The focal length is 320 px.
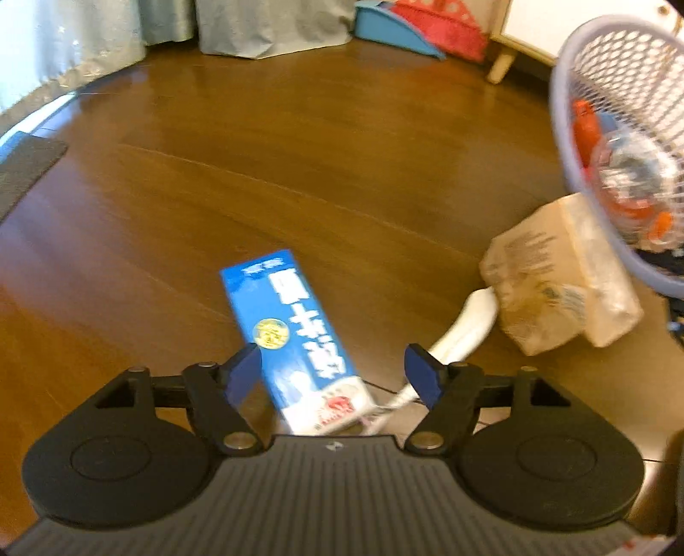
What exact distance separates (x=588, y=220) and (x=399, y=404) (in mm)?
177

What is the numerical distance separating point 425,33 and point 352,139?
552 mm

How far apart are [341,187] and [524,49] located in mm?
546

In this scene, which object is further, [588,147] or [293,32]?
[293,32]

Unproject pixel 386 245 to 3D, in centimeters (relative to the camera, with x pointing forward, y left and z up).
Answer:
(27.5, -4.4, 2.0)

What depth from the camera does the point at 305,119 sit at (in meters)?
0.387

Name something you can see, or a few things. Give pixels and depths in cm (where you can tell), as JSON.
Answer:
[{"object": "white cabinet leg", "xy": [500, 64], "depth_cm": 52.3}, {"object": "soft tissue pack", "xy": [555, 273], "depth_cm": 16.3}, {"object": "dark mat", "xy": [25, 167]}, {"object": "white toothbrush", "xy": [462, 329], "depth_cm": 22.5}]

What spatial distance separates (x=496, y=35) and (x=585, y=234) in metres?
0.578

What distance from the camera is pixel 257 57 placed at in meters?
0.525

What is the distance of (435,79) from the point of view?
51.5 centimetres

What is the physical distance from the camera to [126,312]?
22.2 cm

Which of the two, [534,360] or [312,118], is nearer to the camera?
[534,360]

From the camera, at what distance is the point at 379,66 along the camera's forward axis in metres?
0.529

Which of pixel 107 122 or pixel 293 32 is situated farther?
pixel 293 32

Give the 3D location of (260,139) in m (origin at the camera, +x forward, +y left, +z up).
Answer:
(0.355, 0.090, 0.155)

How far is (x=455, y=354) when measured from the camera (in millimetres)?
216

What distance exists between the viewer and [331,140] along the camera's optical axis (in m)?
0.360

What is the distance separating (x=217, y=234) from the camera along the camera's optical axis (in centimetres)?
27.1
